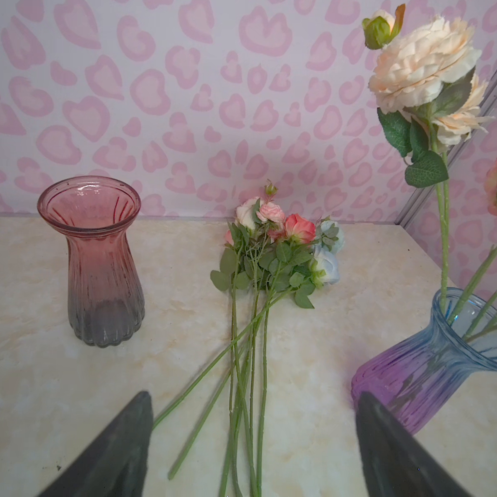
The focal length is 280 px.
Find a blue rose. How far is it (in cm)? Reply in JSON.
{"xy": [326, 266], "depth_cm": 57.6}
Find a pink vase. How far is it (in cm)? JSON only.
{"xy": [89, 208], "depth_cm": 33.1}
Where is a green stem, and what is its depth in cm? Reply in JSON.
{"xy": [481, 313], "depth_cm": 34.0}
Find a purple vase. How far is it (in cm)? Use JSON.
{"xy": [415, 375], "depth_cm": 35.4}
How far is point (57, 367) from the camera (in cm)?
37.9
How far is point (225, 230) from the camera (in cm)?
66.9
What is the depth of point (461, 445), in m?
0.44
